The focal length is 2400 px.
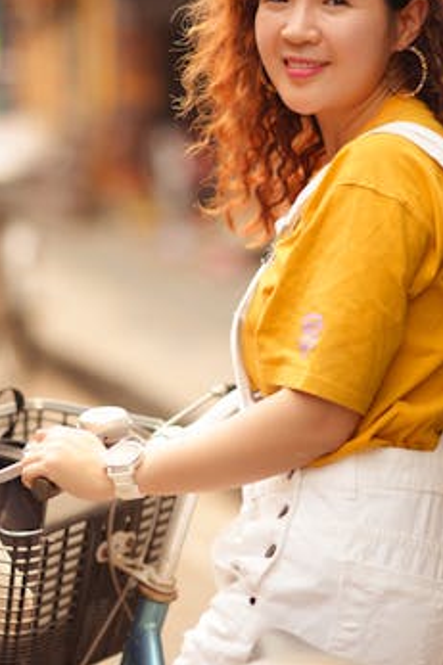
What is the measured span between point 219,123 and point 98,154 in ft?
40.8

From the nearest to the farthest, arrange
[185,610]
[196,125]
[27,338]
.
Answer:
[196,125] < [185,610] < [27,338]

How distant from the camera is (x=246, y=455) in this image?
2867mm

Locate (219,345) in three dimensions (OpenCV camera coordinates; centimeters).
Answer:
(-1, 6, 1040)

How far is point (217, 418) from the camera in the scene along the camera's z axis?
10.4 feet

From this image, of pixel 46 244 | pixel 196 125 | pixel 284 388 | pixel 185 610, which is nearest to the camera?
pixel 284 388

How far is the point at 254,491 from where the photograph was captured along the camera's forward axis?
9.96 ft

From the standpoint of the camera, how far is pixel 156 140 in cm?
1473

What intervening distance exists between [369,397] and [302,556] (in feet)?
0.69

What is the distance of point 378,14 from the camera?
299 centimetres

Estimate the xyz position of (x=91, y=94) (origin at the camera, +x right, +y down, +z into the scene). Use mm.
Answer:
(-882, -1609, 16163)

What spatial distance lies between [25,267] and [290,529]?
768cm

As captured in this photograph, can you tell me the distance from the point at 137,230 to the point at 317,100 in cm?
1168

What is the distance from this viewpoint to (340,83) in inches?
118

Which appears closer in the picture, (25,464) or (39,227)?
(25,464)

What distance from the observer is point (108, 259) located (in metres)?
13.5

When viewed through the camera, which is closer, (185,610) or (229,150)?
(229,150)

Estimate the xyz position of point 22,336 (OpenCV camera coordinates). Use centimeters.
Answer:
(-87, 2, 1040)

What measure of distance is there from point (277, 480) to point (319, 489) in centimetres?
9

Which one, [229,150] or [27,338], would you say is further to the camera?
[27,338]

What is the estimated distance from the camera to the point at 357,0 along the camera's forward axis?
298 cm

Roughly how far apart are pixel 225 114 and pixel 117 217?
11979 millimetres

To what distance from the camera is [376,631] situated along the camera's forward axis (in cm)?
286
